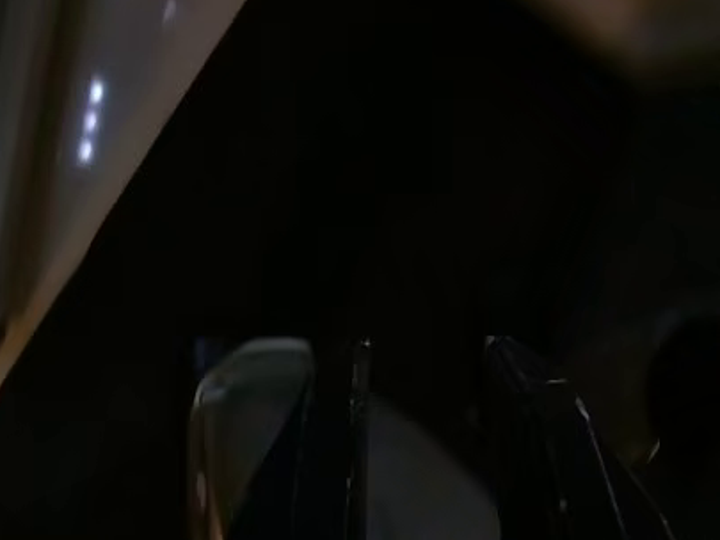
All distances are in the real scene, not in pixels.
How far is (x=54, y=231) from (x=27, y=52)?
0.455 feet

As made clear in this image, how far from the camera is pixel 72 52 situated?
578mm

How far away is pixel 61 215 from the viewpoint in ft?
1.900

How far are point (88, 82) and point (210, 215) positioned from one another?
14.5 centimetres

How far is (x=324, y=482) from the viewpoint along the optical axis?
0.250 feet

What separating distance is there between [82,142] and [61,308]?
13.5 cm

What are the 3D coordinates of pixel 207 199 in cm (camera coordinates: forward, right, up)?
(59.7, -12.7, 5.9)

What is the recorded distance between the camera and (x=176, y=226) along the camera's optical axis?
0.590 metres

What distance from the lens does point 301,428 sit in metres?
0.083

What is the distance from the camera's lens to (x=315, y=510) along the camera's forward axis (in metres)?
0.072

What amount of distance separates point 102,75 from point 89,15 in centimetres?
4.9

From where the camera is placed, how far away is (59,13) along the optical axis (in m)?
0.570

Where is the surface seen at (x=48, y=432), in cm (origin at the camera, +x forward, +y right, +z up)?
(57.2, -24.9, -13.0)

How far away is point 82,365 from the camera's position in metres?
0.576

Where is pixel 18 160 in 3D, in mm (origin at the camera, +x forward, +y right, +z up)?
(541, -258, 83)

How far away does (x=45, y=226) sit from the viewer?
1.888ft
